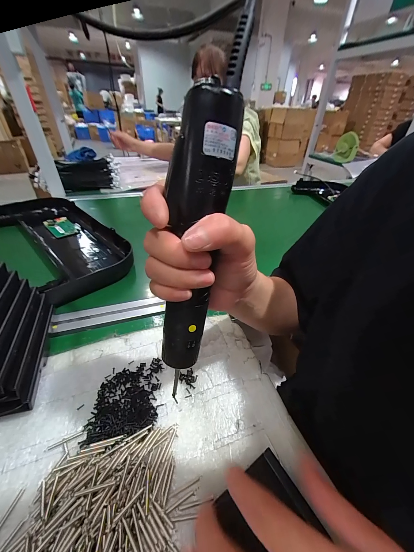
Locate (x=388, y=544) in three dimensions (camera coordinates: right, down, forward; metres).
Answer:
(0.092, 0.136, 0.104)

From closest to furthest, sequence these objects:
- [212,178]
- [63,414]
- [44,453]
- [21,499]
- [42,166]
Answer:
[212,178] → [21,499] → [44,453] → [63,414] → [42,166]

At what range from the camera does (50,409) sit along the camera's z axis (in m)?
0.243

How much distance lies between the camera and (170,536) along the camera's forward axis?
0.166 metres

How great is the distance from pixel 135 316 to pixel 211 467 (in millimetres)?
243

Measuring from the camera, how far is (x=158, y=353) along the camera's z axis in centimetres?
30.8

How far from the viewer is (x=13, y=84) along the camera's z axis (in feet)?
2.061

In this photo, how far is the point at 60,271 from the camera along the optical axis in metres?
0.467

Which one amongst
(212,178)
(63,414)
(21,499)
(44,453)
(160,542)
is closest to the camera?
(212,178)

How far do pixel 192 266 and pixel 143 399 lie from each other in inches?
7.68

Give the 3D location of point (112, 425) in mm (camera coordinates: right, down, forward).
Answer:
(-100, 159, 228)

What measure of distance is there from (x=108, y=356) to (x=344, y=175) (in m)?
2.365

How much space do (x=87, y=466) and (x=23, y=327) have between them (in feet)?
0.605

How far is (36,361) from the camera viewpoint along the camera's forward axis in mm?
264

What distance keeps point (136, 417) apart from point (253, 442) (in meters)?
0.127

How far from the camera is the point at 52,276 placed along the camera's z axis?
0.469m

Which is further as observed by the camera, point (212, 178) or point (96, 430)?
point (96, 430)

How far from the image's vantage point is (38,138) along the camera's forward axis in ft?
2.474

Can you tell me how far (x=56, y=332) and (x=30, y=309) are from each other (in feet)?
0.182

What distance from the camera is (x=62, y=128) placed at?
54.78 inches

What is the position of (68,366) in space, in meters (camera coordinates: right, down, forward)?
(-0.181, 0.120, 0.288)

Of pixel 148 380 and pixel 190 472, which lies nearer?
pixel 190 472

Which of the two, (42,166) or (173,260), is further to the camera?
(42,166)
